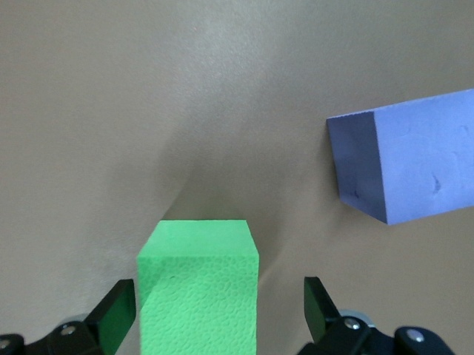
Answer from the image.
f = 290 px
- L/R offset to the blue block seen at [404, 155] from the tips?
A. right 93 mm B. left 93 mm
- A.
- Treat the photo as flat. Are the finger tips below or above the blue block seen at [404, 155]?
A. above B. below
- B.
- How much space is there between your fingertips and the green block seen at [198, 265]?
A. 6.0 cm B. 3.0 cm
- B.
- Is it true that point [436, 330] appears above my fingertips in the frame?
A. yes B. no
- B.
